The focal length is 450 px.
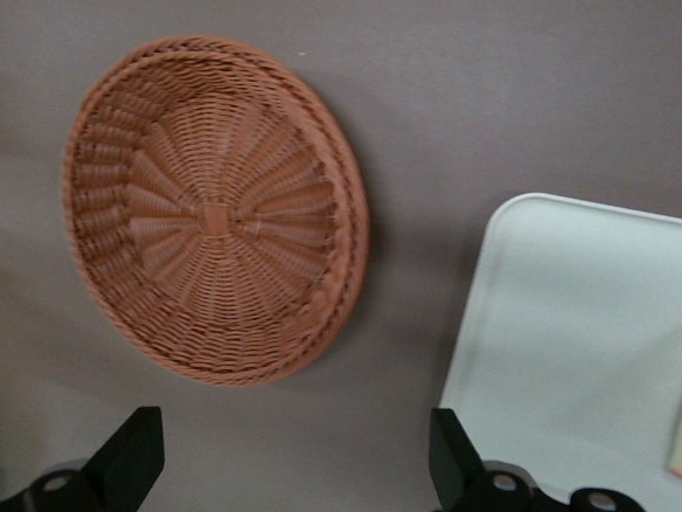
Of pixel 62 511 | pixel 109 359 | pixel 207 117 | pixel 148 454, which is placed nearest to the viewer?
pixel 62 511

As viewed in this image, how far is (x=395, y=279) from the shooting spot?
395mm

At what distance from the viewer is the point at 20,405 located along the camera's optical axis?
579 mm

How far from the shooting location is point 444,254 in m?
0.38

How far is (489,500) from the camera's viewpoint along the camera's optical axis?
0.316 feet

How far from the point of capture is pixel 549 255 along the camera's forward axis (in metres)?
0.35

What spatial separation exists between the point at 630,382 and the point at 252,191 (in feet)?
1.14

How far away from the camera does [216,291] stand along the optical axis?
0.43m

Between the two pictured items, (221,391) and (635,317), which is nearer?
(635,317)

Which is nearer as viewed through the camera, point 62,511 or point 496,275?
point 62,511

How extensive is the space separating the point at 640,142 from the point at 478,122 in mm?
112

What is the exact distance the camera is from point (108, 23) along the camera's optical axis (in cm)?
42.3

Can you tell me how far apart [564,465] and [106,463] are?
15.50 inches

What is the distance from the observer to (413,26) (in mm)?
348

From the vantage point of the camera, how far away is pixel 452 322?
38.8 centimetres

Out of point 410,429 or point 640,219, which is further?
point 410,429

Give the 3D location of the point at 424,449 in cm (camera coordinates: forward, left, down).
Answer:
(42.3, -7.9, 18.2)

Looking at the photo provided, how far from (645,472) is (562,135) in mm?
281

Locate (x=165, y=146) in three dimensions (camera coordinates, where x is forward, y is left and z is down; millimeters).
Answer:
(419, 163, -101)

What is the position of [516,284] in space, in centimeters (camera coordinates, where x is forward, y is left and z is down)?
(36.6, -14.1, 2.3)

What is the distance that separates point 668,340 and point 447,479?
0.31 m

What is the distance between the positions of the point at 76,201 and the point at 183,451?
30.0cm

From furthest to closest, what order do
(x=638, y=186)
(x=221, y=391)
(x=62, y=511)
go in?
(x=221, y=391)
(x=638, y=186)
(x=62, y=511)
